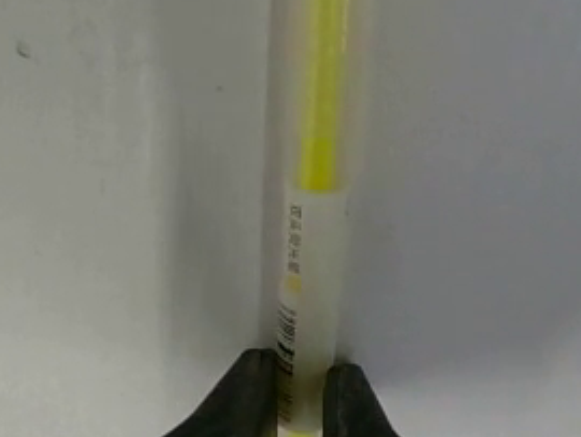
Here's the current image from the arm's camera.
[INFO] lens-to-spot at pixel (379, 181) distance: 128 mm
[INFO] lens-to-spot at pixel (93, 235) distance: 140 mm
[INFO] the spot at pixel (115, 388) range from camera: 158 mm
